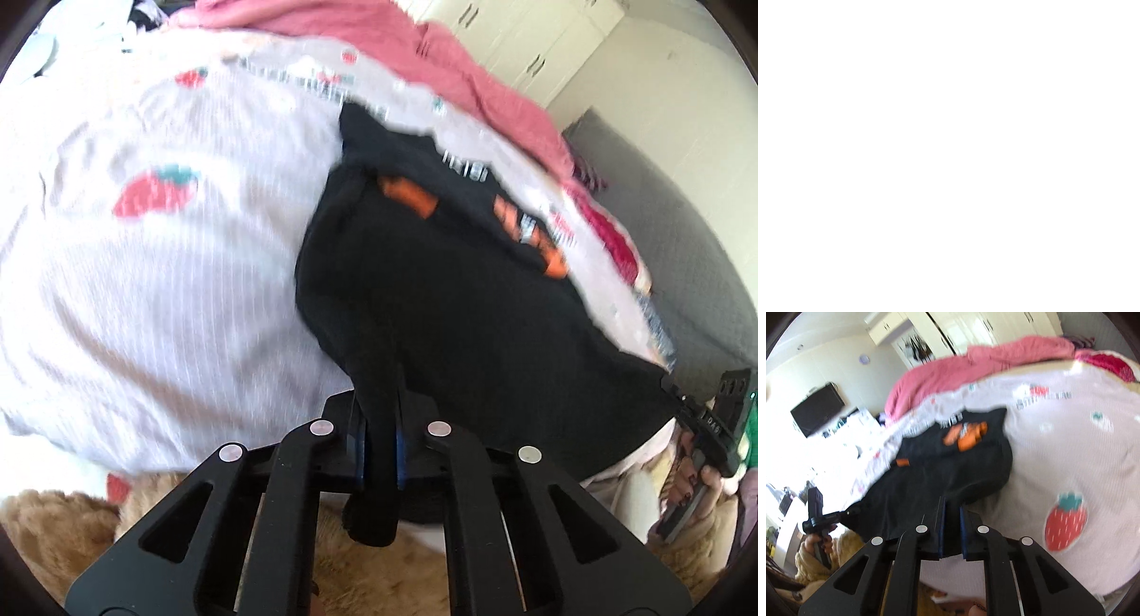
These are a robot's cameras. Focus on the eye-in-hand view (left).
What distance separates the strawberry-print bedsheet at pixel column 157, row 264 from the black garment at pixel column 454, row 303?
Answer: roughly 189 mm
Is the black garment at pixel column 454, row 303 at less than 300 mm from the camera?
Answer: Yes.
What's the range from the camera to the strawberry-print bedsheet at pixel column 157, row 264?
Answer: Around 117 mm.
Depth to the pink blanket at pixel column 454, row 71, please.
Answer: It's roughly 860 mm from the lens.
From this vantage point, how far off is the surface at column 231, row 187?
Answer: It's about 163 mm away.
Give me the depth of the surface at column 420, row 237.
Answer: It's roughly 231 mm from the lens.
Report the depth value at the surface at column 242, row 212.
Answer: Roughly 157 mm.
